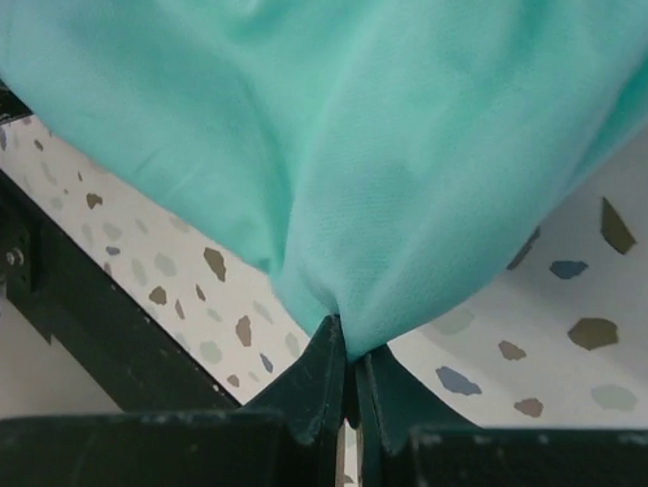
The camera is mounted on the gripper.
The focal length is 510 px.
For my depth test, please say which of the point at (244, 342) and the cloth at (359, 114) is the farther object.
point at (244, 342)
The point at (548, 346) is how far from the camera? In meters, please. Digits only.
0.176
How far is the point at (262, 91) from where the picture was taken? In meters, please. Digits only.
0.191
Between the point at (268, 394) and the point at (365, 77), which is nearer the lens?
point at (268, 394)
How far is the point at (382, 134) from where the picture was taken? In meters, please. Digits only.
0.168
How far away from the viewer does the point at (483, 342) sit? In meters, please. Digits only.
0.192
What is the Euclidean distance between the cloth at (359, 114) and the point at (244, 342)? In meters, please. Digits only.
0.160
